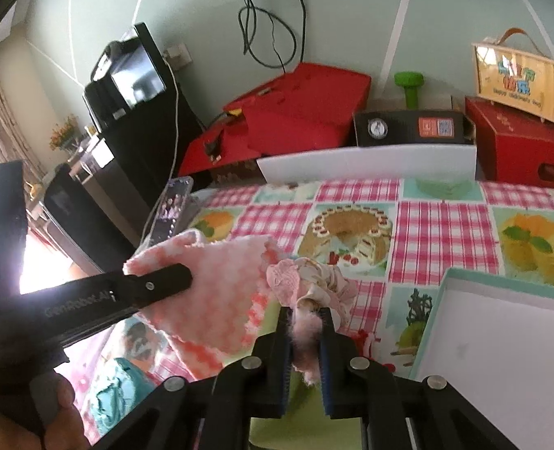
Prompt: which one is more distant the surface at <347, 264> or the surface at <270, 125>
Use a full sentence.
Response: Of the surface at <347, 264> and the surface at <270, 125>, the camera is farther from the surface at <270, 125>.

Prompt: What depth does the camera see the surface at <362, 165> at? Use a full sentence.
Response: The image puts the surface at <362, 165> at a depth of 392 millimeters.

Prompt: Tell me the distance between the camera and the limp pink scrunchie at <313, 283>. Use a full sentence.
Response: The camera sees the limp pink scrunchie at <313, 283> at a depth of 120 millimeters.

